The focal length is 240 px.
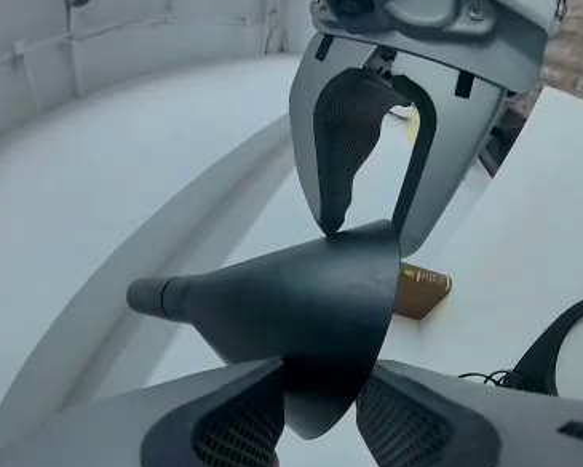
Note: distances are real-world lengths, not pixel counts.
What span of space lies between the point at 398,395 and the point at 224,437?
61mm

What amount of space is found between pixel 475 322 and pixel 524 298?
12.4cm

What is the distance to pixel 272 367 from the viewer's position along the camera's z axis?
0.319 ft

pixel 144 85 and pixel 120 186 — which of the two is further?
pixel 144 85

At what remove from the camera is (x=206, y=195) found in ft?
2.560

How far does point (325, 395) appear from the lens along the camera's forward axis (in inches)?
3.90

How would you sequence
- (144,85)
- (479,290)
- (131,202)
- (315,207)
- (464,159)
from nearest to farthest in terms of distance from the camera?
(464,159) → (315,207) → (479,290) → (131,202) → (144,85)

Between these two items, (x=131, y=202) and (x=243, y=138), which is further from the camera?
(x=243, y=138)

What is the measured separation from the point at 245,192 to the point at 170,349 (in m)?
0.616

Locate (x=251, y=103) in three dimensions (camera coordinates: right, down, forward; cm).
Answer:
(-23.6, -73.8, 128.3)

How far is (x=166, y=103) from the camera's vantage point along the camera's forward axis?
123.5cm

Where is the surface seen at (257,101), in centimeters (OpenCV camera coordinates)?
(-20.5, -76.3, 131.0)

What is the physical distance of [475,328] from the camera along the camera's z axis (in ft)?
1.192

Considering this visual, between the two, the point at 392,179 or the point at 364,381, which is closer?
the point at 364,381

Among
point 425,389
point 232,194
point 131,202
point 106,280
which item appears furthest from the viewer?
point 232,194

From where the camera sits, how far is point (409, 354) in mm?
504

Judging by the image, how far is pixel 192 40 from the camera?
222.0 centimetres

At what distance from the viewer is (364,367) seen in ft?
0.303

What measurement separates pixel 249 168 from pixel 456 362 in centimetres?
99.0

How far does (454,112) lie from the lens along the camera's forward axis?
8.1 cm

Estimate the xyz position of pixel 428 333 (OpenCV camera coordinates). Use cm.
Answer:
(34.5, 25.4, 52.1)

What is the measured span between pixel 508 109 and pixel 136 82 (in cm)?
294.7

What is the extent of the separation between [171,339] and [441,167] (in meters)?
0.604
